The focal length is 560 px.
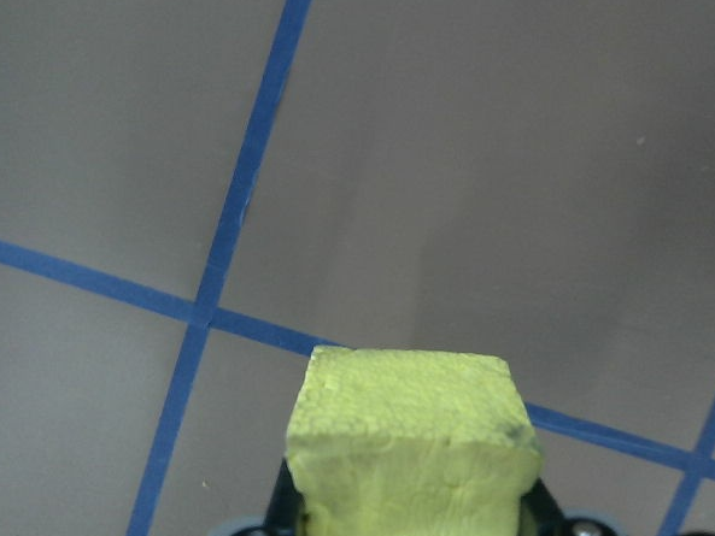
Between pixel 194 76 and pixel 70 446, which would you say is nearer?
pixel 194 76

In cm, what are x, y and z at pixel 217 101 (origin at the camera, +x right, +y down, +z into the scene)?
(-5.7, -6.8, 23.0)

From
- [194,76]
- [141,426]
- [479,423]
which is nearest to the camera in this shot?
[479,423]

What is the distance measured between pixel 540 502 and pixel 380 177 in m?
0.15

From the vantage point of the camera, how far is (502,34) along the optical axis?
22.6cm

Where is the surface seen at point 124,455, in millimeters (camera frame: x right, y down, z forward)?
(-106, 85, 253)

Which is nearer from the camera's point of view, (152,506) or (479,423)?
(479,423)

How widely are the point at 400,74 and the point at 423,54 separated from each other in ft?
0.04

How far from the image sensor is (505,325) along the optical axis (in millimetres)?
244

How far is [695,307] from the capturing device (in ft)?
0.80

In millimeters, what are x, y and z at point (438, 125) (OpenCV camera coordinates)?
(33, -59, 231)

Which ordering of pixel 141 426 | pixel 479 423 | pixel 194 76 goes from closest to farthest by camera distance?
pixel 479 423, pixel 194 76, pixel 141 426

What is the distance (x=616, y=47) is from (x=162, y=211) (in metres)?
0.20

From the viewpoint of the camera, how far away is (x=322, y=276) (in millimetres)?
240

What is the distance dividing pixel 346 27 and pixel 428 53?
3.5 cm

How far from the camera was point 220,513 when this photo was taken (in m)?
0.26

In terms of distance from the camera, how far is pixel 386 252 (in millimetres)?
239

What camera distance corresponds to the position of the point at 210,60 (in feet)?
0.75

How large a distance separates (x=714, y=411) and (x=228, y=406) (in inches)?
8.63

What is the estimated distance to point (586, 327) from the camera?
24.4 cm

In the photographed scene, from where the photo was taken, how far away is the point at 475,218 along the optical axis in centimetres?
23.7

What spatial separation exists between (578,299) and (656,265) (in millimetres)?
36
